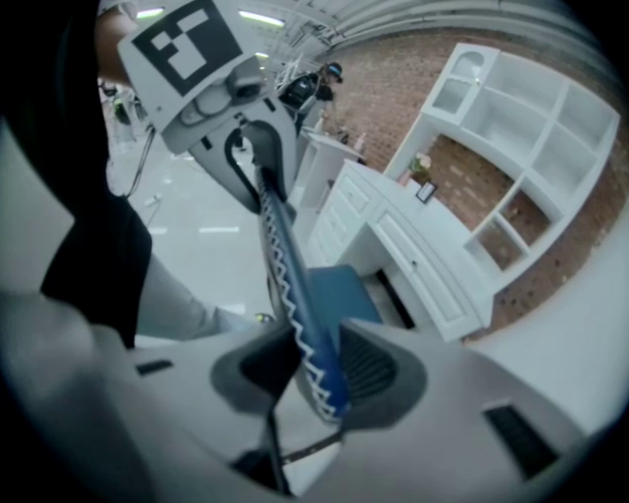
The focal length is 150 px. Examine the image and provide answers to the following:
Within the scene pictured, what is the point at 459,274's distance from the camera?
1.222 feet

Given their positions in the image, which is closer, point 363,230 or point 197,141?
point 197,141

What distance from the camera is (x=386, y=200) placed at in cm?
59.8

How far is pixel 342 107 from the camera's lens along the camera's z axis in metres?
1.69

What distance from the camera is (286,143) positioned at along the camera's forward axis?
13.4 centimetres

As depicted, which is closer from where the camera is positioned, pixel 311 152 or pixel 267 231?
pixel 267 231

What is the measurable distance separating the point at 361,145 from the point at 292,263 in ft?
6.00

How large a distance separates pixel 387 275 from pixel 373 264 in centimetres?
23.8

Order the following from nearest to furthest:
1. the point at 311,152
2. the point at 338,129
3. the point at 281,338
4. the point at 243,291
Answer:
the point at 281,338 → the point at 243,291 → the point at 311,152 → the point at 338,129

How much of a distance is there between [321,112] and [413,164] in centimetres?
174.2

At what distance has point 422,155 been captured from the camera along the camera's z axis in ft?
2.69

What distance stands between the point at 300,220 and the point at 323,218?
491mm

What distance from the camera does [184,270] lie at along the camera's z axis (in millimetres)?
775

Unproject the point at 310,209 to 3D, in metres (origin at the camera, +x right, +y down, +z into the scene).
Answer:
(-0.043, -0.496, 1.719)

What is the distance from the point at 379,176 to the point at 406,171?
1.108ft

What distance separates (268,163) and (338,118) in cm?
254.4

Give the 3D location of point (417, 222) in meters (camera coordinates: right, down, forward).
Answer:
(0.413, -0.116, 0.522)

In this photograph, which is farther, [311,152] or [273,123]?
[311,152]

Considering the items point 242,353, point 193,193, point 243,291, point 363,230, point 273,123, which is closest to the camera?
point 242,353

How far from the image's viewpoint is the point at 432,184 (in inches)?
32.29

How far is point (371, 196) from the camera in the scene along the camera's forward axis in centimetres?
67.5

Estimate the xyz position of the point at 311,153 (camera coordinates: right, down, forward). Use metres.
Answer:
(-0.035, -1.086, 1.473)

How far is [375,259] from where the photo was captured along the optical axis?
113.7 cm
